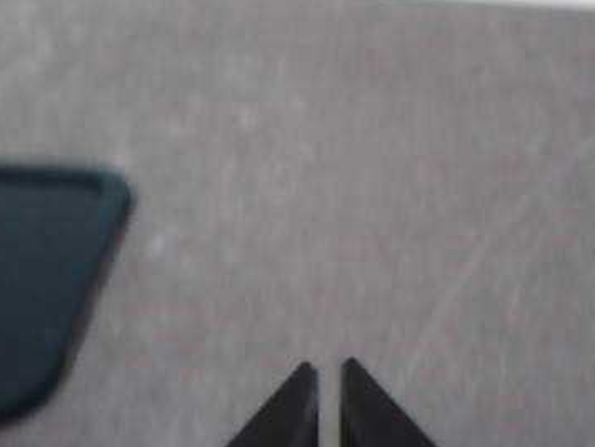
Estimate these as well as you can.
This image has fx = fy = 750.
pixel (199, 272) depth estimate: 34.2cm
nearer to lens (pixel (299, 422) / pixel (164, 332)): Pixel (299, 422)
camera range to pixel (374, 30): 61.2cm
direct distance pixel (374, 30)–pixel (564, 50): 15.5cm
